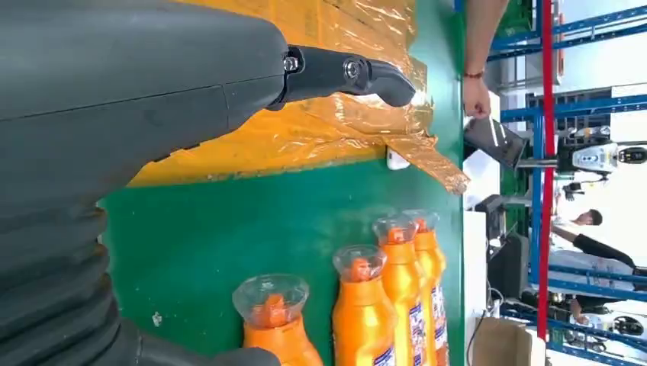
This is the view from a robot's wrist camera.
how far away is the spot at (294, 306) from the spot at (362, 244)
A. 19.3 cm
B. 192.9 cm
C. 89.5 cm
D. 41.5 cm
A.
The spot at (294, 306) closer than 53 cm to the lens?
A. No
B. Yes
B.
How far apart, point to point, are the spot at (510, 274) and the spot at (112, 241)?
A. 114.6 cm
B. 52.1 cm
A.
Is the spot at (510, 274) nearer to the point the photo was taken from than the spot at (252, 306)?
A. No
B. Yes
A.
